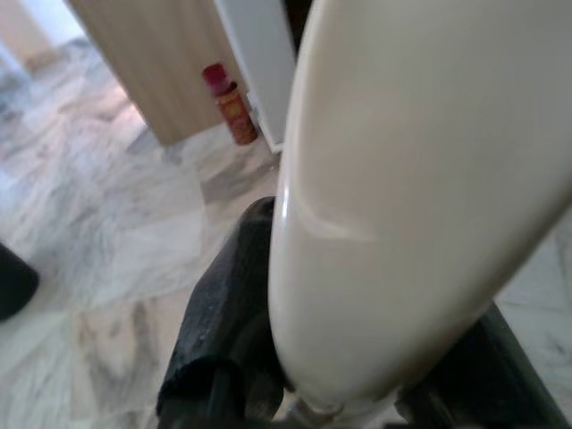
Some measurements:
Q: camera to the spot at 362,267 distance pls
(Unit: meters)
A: The spot at 362,267 sits about 0.062 meters away.
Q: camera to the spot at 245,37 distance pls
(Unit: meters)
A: The spot at 245,37 sits about 0.927 meters away.
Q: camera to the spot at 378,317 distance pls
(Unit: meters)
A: The spot at 378,317 sits about 0.063 meters away.
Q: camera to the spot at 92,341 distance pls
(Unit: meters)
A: The spot at 92,341 sits about 1.031 meters away.
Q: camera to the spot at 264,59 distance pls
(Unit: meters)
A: The spot at 264,59 sits about 0.977 meters away.
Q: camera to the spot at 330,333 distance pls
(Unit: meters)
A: The spot at 330,333 sits about 0.067 meters away.
